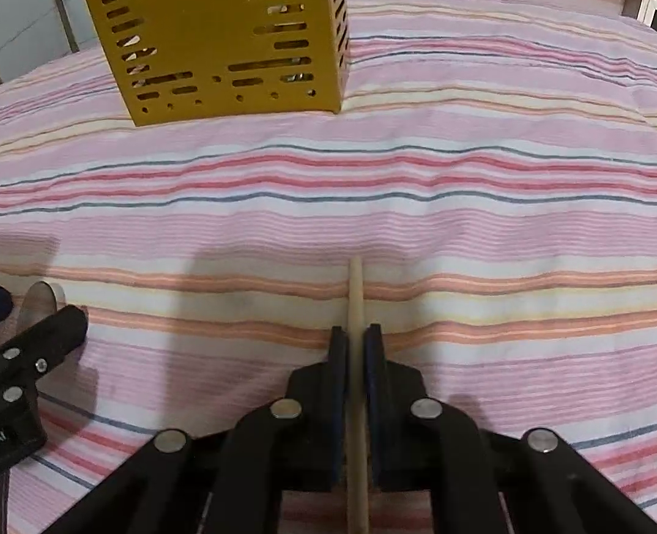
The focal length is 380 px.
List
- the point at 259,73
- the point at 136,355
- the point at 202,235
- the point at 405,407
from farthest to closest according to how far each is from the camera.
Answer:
the point at 259,73, the point at 202,235, the point at 136,355, the point at 405,407

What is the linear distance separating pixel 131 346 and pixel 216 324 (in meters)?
0.039

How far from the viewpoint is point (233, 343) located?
0.131m

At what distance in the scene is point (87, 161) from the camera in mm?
209

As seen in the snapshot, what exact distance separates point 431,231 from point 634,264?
0.093 metres

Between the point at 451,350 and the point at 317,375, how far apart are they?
5.0cm

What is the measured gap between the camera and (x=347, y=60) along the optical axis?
216mm

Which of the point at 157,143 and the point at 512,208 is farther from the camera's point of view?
the point at 157,143

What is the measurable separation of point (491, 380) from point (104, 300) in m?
0.159

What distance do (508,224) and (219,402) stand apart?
5.11 inches

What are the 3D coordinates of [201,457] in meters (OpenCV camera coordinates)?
(-0.027, 0.040, 0.069)

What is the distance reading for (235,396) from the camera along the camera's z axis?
4.72 inches

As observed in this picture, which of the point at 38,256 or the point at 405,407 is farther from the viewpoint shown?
the point at 38,256

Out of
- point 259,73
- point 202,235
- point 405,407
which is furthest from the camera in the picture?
point 259,73

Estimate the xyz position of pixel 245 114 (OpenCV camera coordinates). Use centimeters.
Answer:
(-5.2, -9.2, 21.2)

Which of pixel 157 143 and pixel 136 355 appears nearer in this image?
pixel 136 355

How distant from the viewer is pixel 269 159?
0.584 feet

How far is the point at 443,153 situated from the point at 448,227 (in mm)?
45

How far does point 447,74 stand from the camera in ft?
0.688

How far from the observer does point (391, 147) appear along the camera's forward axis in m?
0.174

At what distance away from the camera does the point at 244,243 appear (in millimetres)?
154

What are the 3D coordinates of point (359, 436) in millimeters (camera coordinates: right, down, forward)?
(8, 50, 104)

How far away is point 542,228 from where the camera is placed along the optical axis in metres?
0.139
